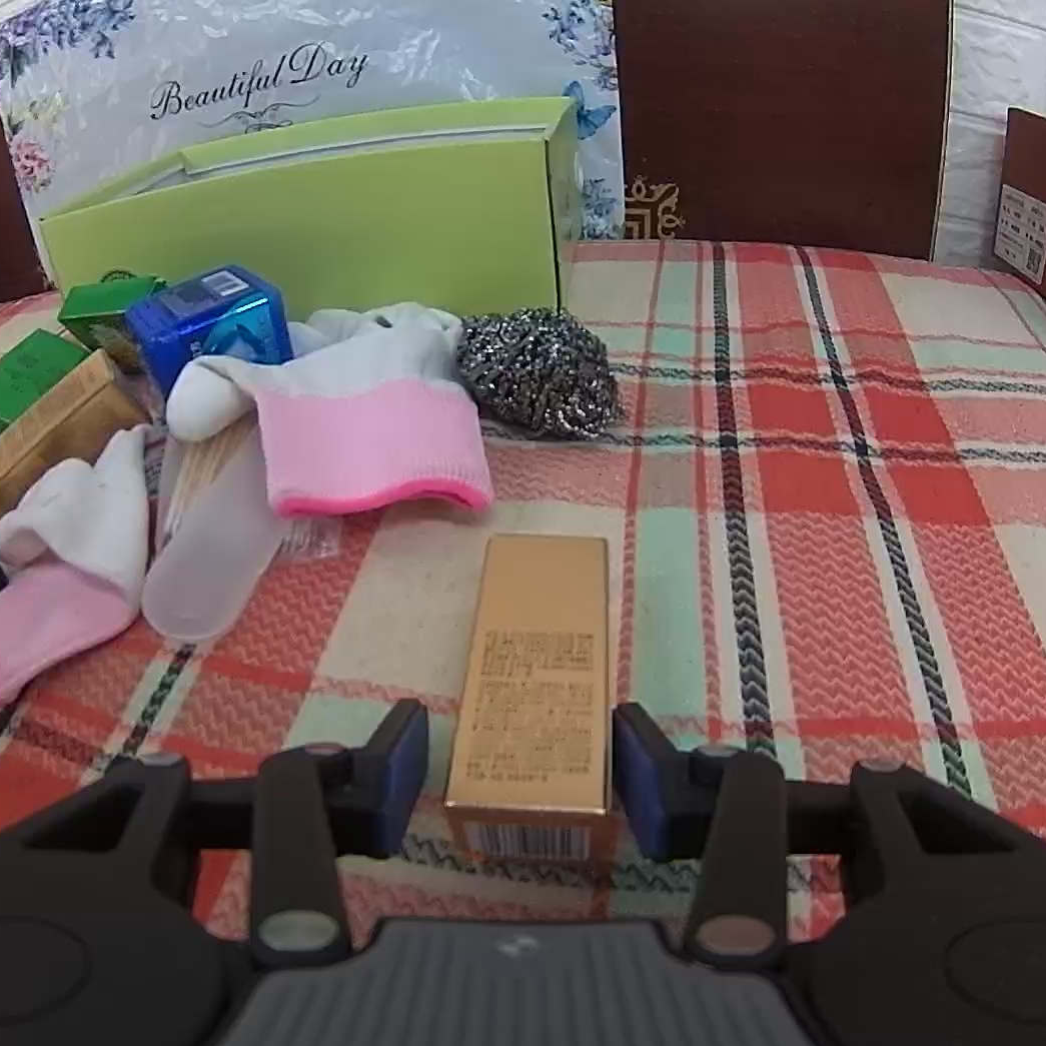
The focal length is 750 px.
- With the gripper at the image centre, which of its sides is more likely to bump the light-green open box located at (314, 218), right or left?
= left
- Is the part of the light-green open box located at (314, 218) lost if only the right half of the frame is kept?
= yes
